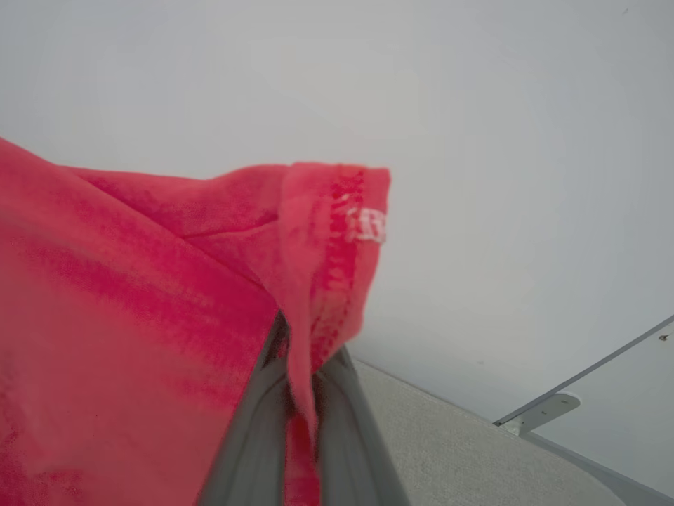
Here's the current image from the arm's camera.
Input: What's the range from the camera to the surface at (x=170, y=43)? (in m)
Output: ~0.355 meters
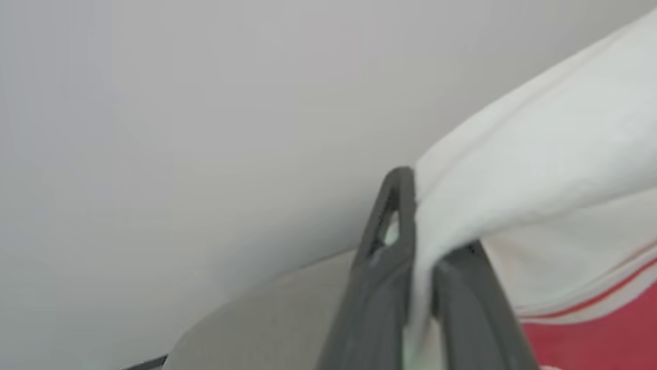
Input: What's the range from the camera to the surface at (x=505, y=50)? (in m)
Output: ~0.407 meters
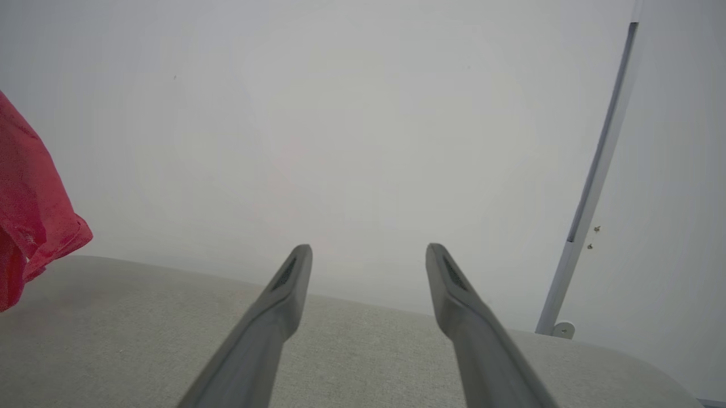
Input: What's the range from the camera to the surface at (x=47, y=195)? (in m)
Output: ~0.295 meters
